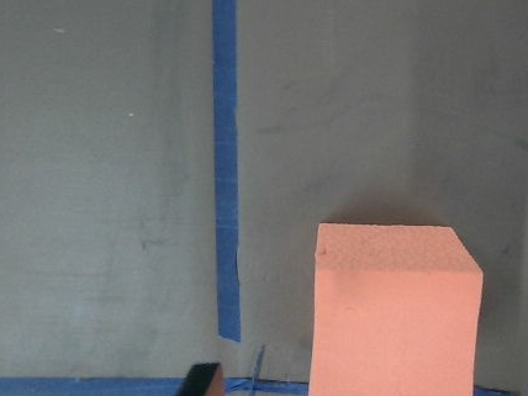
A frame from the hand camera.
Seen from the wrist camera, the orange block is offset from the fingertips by 0.3 centimeters right.
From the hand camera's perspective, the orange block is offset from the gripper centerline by 0.7 centimeters up.
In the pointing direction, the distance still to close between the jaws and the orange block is 3.5 centimeters.
